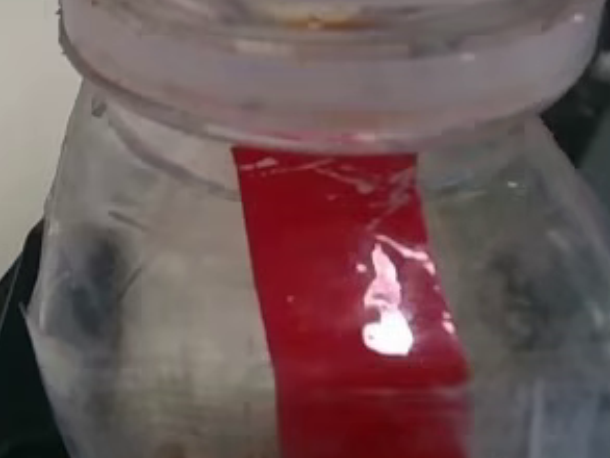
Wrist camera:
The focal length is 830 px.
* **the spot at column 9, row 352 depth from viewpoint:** 0.07 m
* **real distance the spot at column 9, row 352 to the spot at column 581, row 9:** 0.05 m
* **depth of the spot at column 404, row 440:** 0.06 m
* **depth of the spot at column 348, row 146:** 0.06 m
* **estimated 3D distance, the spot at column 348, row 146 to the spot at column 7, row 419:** 0.03 m
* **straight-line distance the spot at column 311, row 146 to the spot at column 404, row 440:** 0.02 m
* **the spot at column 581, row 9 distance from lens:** 0.06 m
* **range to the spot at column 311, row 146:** 0.06 m
